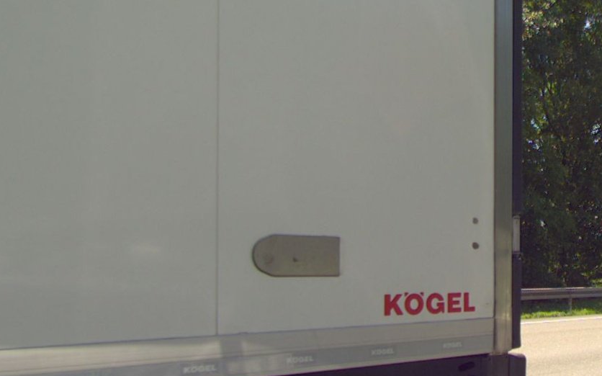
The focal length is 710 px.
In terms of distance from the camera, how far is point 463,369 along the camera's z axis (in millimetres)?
9384

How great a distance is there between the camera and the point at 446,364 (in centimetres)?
997

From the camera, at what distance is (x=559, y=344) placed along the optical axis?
1186cm

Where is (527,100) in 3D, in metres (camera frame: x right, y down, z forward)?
(0.93, -0.35, 2.86)

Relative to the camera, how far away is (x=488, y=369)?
9.47 m

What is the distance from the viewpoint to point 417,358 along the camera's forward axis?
1068cm

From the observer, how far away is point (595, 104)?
118 inches

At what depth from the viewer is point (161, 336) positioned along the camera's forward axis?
1.99 metres

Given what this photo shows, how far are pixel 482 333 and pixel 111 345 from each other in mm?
13224

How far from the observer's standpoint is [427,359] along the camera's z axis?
10.4m

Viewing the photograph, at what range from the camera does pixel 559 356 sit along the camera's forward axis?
10.4 meters

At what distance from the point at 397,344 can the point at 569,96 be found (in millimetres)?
9991

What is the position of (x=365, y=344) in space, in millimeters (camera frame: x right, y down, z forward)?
(1158, 2672, 12529)

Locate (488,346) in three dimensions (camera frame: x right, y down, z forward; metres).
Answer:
(3.24, 2.63, 11.88)

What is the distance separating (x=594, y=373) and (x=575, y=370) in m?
0.41
